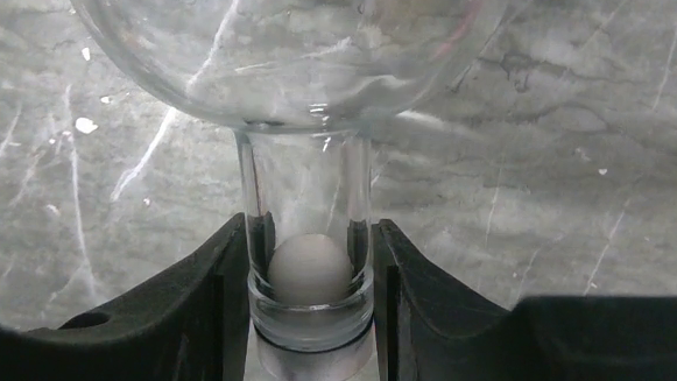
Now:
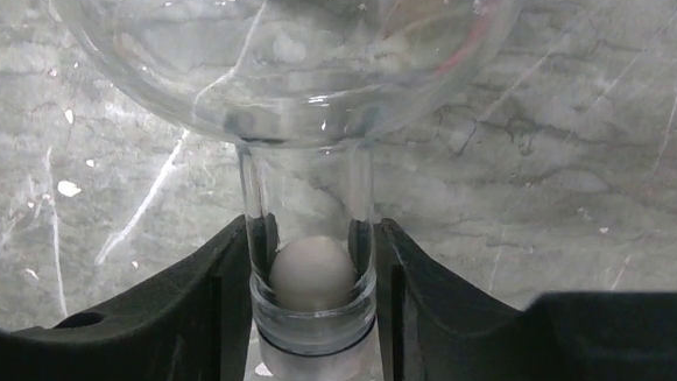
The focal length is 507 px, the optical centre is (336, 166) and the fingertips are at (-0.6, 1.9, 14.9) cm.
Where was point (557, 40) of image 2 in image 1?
out of view
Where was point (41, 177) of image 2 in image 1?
[61, 114]
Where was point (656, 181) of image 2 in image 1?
[656, 119]
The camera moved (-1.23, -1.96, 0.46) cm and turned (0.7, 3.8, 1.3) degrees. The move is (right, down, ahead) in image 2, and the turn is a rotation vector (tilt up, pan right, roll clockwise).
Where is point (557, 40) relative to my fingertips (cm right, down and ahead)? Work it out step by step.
In image 1: out of view, so can't triangulate
Depth by eye ≈ 14.6 cm
Right of the camera = (x - centre x) * depth / focal length = (557 - 336) * 14.6 / 507 = 6.4 cm
Down from the camera = (y - centre y) * depth / focal length = (40 - 166) * 14.6 / 507 = -3.6 cm
Offset = (right, down, depth) - fingertips = (6.4, -3.6, 14.6) - (-0.6, 1.9, 14.9) = (7.0, -5.5, -0.3) cm
Between the fingers? no
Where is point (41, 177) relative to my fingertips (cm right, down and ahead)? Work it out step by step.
In image 1: (61, 114)
Lens distortion: small
Without the rotation = (61, 114) rotated by (-0.7, -3.8, -1.3) degrees = (15, 125)
Disparity in y = 125 - 177 = -52 px
Pixels from centre = 125 - 166 = -41 px
Depth = (focal length * move down - pixels from centre * move ahead) / disparity = (507 * (-1.96) - (-41) * 0.46) / (-52) = (-993.72 - (-18.86)) / (-52) = -974.86 / (-52) = 18.7 cm
Right of the camera = (x - centre x) * depth / focal length = (41 - 336) * 18.7 / 507 = -10.9 cm
Down from the camera = (y - centre y) * depth / focal length = (177 - 166) * 18.7 / 507 = 0.4 cm
Offset = (right, down, depth) - fingertips = (-10.9, 0.4, 18.7) - (-0.6, 1.9, 14.9) = (-10.3, -1.5, 3.8) cm
Between the fingers? no
